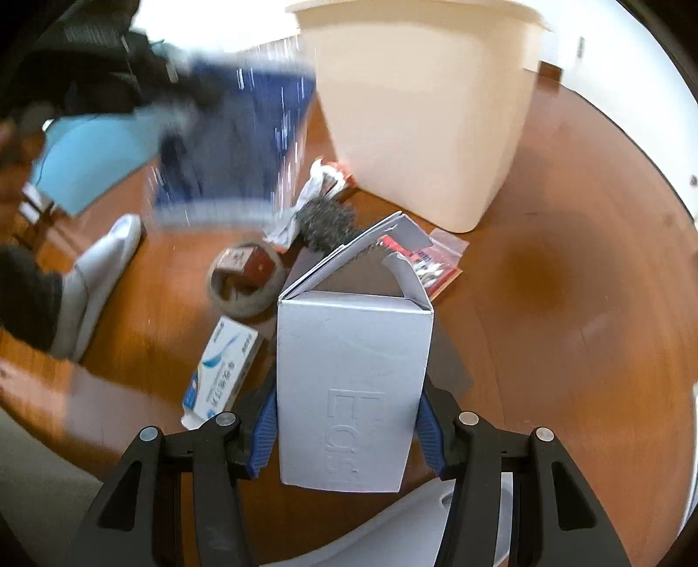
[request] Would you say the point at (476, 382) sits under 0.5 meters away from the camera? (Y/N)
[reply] Y.
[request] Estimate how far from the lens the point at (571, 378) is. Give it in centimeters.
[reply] 19.7 centimeters.
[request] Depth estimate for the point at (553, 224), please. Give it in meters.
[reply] 0.284 meters.
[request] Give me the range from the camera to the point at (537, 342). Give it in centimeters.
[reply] 22.2 centimeters.
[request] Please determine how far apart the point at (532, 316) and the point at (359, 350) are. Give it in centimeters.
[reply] 23.5 centimeters.
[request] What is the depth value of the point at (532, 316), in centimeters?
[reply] 23.5 centimeters.
